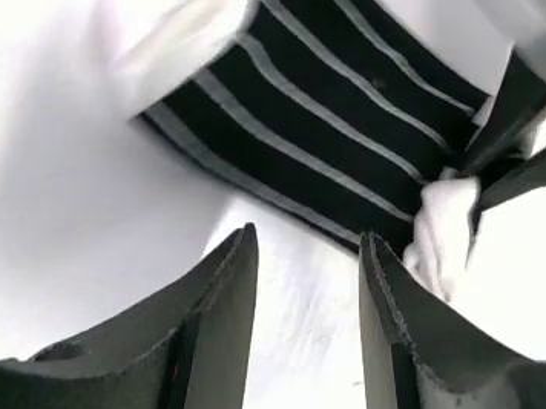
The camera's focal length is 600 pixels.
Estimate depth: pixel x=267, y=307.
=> Roughly 209 mm.
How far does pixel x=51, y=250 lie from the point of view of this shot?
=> Roughly 181 mm.
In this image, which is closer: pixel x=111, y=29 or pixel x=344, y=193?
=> Pixel x=111, y=29.
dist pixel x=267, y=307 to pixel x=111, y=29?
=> Roughly 103 mm.
